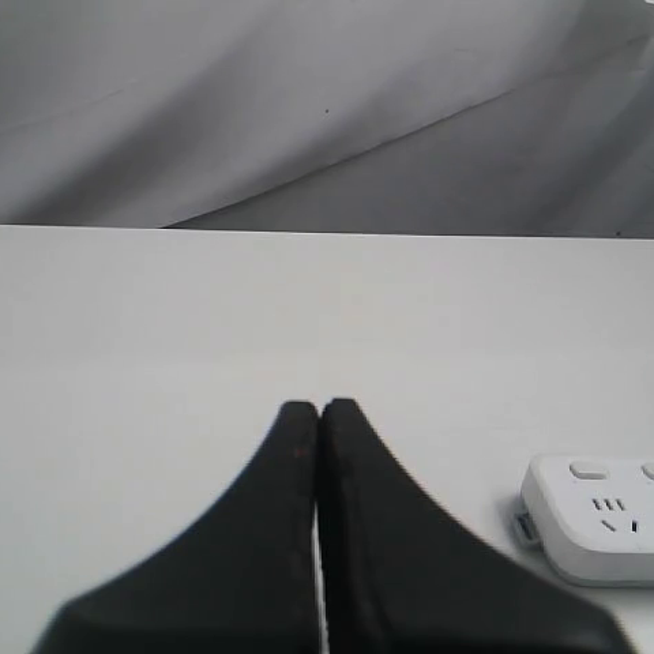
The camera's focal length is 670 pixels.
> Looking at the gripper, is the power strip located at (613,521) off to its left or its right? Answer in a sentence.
With respect to the fingers, the power strip located at (613,521) is located on the right.
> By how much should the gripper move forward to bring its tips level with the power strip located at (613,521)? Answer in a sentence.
The power strip located at (613,521) lies ahead of the gripper tips, along the gripper axis, by 17.5 cm.
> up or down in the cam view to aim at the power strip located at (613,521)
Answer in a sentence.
In the camera picture, the vertical way to aim at the power strip located at (613,521) is down.
